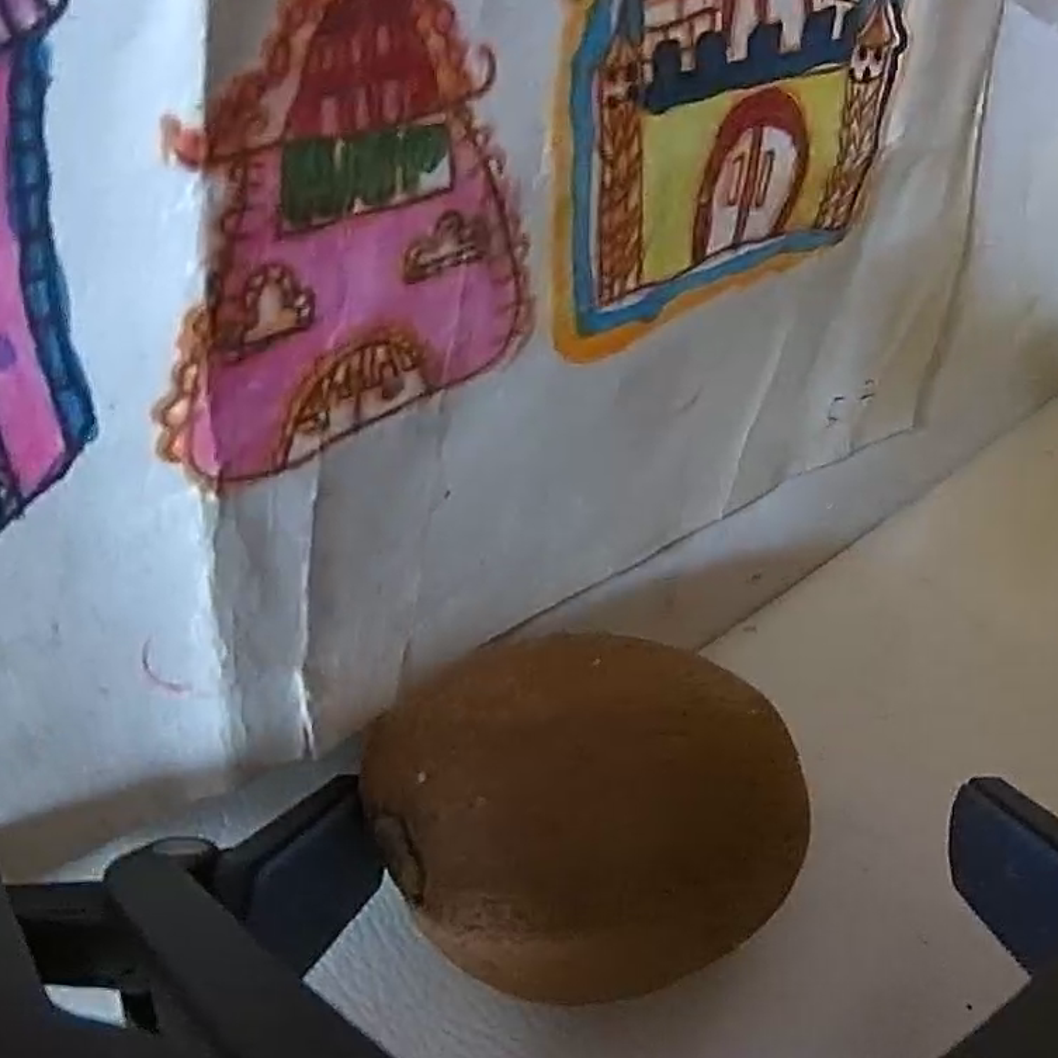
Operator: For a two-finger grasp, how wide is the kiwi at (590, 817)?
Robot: 5.6 cm
